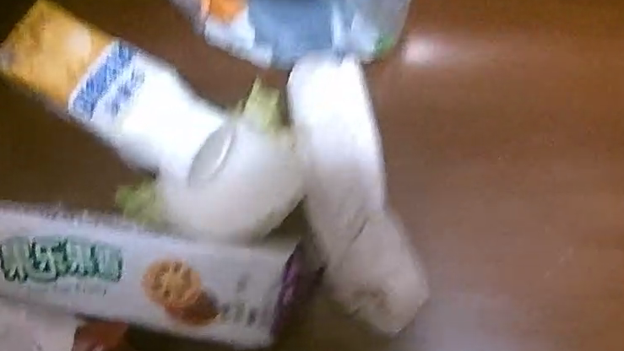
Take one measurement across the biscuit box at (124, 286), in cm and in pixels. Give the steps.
Real span: about 4.6 cm
Endpoints: (120, 321), (133, 224)
Span in pixels = sqrt((133 - 120)^2 + (321 - 224)^2) = 98 px
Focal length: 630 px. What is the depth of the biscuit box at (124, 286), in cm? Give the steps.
Distance = focal length * real span / span in pixels = 630 * 4.6 / 98 = 29.6 cm
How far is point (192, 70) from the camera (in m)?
0.344
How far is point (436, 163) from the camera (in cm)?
31.3
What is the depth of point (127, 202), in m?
0.335
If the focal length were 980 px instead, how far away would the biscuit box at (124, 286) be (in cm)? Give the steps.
Distance = focal length * real span / span in pixels = 980 * 4.6 / 98 = 46.0 cm
